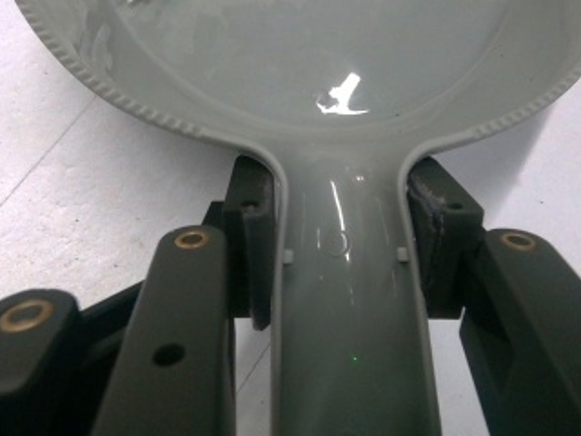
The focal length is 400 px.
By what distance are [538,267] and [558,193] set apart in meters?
0.076

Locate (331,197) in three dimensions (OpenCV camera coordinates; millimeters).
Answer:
(10, -5, 95)

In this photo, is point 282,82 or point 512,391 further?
point 282,82

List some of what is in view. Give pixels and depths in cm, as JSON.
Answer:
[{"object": "bowl", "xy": [331, 62], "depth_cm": 12.5}]

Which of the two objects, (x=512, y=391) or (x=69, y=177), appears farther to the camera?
(x=69, y=177)

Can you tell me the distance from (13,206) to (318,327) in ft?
0.336

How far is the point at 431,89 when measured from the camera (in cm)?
12.4

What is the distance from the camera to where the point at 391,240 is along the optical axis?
8.9 cm

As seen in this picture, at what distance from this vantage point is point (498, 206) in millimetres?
125

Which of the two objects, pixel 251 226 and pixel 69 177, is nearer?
pixel 251 226

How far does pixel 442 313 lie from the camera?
8.6cm

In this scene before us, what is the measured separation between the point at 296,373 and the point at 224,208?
3.6cm

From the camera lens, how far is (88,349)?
0.066 meters

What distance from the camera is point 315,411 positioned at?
2.93 inches

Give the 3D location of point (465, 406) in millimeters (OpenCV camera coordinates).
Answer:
(52, 55, 113)

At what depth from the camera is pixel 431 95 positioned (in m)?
0.123

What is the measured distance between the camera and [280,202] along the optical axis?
91 millimetres
